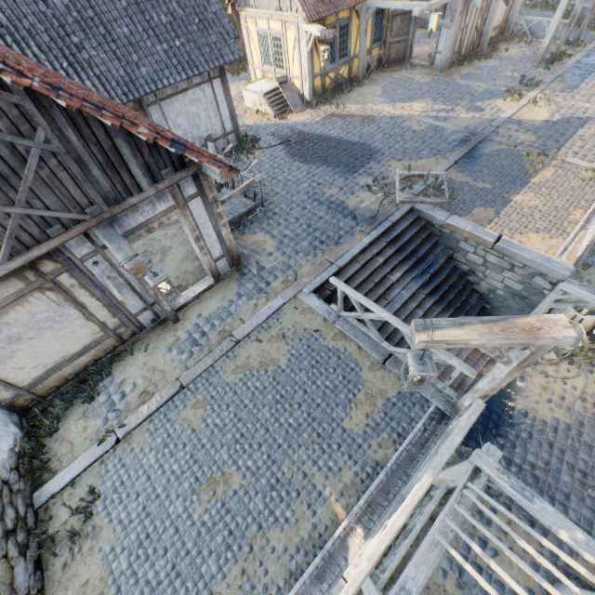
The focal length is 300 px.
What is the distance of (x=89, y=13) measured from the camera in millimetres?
7605

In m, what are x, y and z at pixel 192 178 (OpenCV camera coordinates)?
(-2.03, -2.32, 5.77)

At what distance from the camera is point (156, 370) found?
21.2ft

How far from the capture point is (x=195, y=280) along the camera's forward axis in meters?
7.95

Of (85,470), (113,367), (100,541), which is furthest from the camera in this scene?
(113,367)

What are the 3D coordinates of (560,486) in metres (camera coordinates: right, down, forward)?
(6.35, 4.58, 7.20)

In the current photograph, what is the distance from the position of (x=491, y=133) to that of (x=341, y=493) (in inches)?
497

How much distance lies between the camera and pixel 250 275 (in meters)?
7.85

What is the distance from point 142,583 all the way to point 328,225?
8.32 metres

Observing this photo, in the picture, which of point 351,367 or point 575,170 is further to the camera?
point 575,170

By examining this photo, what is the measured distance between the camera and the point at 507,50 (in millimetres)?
15211

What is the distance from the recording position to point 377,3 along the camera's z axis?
12211 millimetres

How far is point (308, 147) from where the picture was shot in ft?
37.8

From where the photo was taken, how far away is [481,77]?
1374 cm

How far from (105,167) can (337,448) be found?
19.3 ft

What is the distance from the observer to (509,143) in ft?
33.8

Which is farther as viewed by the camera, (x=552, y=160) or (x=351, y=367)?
(x=552, y=160)

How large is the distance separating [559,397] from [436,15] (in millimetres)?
13606

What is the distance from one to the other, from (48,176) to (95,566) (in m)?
5.83

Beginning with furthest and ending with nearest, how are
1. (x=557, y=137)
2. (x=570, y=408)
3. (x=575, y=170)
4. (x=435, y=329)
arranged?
(x=557, y=137)
(x=575, y=170)
(x=570, y=408)
(x=435, y=329)

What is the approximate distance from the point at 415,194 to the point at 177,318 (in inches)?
300

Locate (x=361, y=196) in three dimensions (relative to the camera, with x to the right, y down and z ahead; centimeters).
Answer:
(201, -318, 938)
